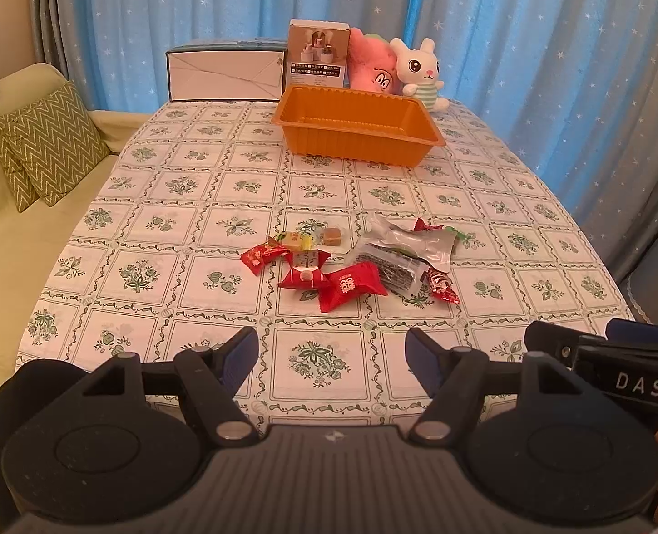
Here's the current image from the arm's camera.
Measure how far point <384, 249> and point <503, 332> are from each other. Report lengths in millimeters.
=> 166 mm.
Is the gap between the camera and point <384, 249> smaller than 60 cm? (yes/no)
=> Yes.
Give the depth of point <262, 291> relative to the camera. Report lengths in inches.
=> 13.7 in.
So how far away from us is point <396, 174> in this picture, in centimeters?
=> 53.1 cm.
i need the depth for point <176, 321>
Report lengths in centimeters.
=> 30.9 cm.
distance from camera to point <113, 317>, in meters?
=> 0.298 m.
